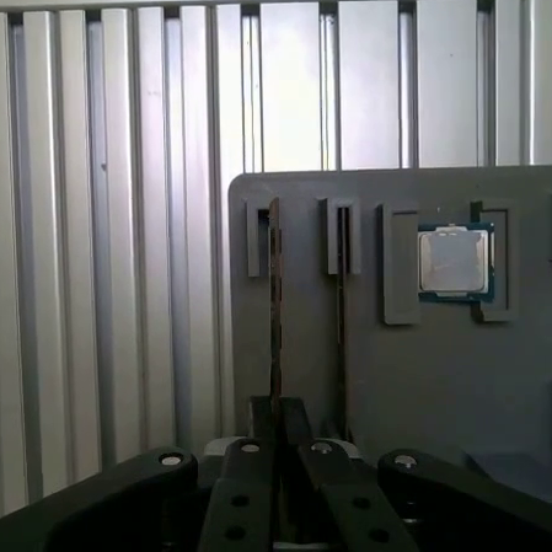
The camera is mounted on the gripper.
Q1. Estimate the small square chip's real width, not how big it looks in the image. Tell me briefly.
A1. Best guess: 3.3 cm.

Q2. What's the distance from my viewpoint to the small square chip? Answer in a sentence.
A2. The depth is 23.0 cm.

